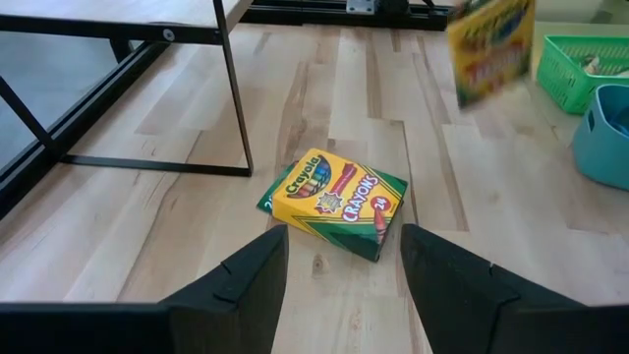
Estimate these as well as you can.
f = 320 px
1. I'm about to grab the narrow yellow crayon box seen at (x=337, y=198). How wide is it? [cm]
About 9.5 cm.
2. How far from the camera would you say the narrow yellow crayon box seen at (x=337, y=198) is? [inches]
About 10.4 in.
